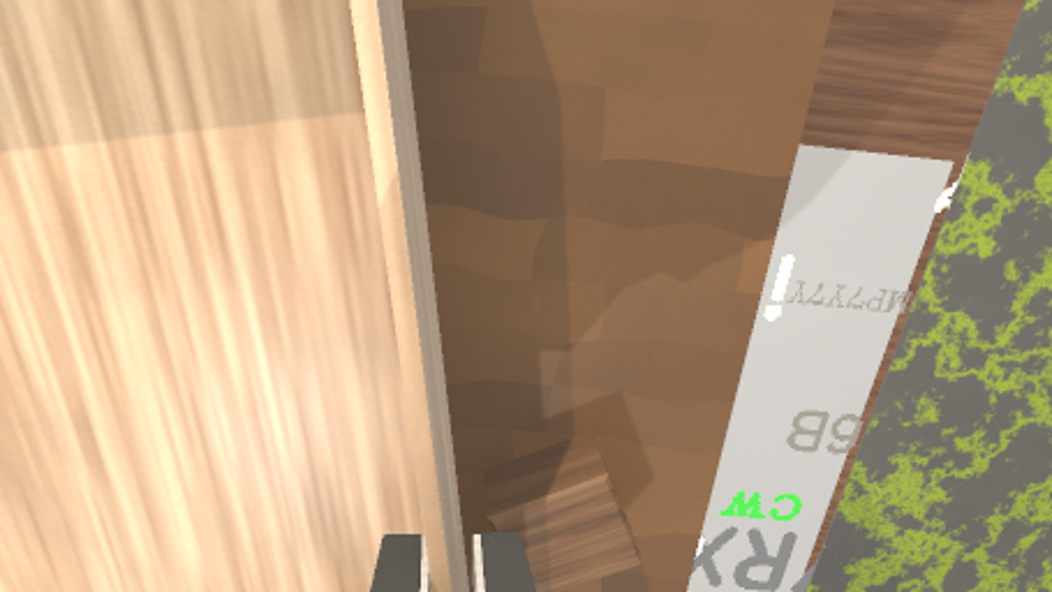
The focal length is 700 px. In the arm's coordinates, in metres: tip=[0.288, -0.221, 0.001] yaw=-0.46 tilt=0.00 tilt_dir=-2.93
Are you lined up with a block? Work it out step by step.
Block: pixel (562, 514)
Going straight down, the gripper lands at: (449, 427)
Offset right in the picture ≈ 0.029 m
Offset up in the picture ≈ -0.013 m
Picture right, in the arm's axes = (cos(yaw), sin(yaw)) = (cos(-0.46), sin(-0.46)) = (0.896, -0.444)
Picture up, in the arm's axes = (-sin(yaw), cos(yaw)) = (0.444, 0.896)
Move = offset right * picture right + offset up * picture up = 0.029 * (0.896, -0.444) + (-0.013) * (0.444, 0.896) = (0.020, -0.025) m
Goal = tip + move = (0.288, -0.221) + (0.020, -0.025) = (0.308, -0.246) m
Distance to move = sqrt(0.020^2 + (-0.025)^2) = 0.032 m
Lined up (within 0.02 m)? 0.032 >= 0.02, so no
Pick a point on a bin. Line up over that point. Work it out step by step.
Bin: pixel (61, 334)
Going straight down, the gripper lands at: (449, 427)
Offset right in the picture ≈ -0.099 m
Offset up in the picture ≈ 0.031 m
Picture right, in the arm's axes = (cos(yaw), sin(yaw)) = (cos(-0.46), sin(-0.46)) = (0.896, -0.444)
Picture up, in the arm's axes = (-sin(yaw), cos(yaw)) = (0.444, 0.896)
Move = offset right * picture right + offset up * picture up = -0.099 * (0.896, -0.444) + 0.031 * (0.444, 0.896) = (-0.075, 0.072) m
Goal = tip + move = (0.288, -0.221) + (-0.075, 0.072) = (0.213, -0.149) m
Distance to move = sqrt((-0.075)^2 + 0.072^2) = 0.104 m
Lined up before moving (within 0.02 m)? 0.104 >= 0.02, so no
